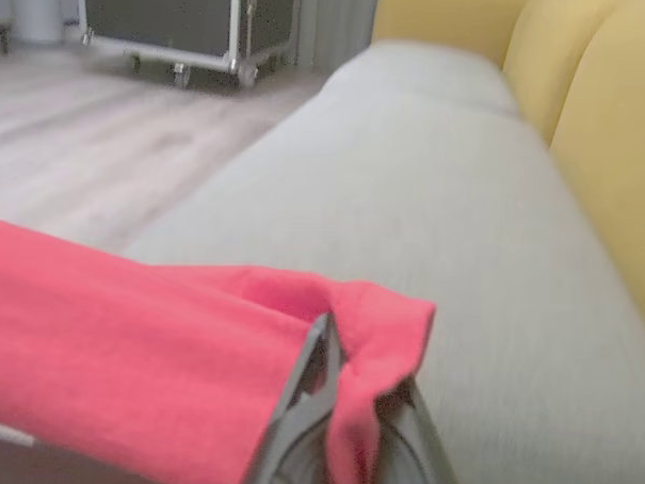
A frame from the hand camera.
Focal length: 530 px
the grey sofa at pixel (429,179) camera depth: 747 millimetres
